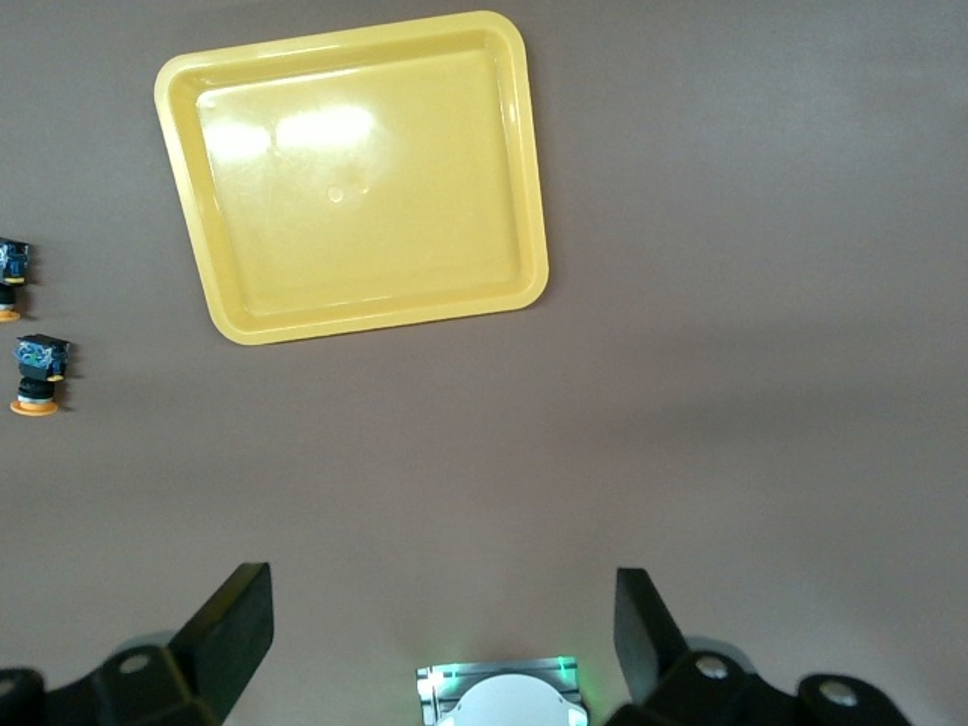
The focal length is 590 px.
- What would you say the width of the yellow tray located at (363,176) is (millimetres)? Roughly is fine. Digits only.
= 336
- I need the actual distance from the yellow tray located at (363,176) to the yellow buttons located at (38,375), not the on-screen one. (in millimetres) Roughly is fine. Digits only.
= 382
